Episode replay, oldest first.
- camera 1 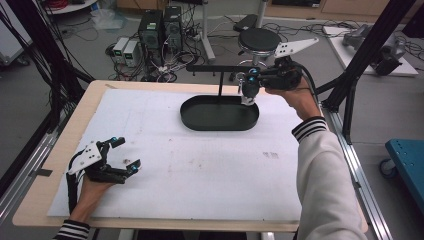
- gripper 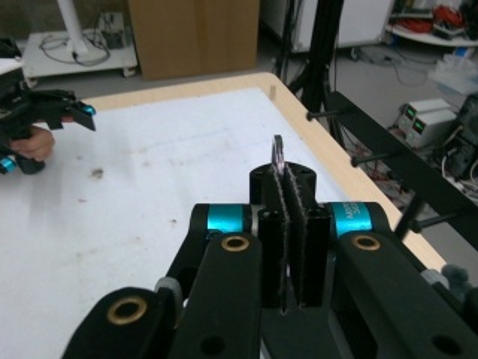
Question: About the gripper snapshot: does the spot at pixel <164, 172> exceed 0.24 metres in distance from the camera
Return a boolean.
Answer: true

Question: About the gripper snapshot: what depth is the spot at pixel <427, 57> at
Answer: ~2.47 metres

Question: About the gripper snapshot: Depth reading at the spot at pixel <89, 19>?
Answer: ~2.26 metres

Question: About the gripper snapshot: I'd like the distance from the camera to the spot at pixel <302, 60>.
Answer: ~2.27 metres

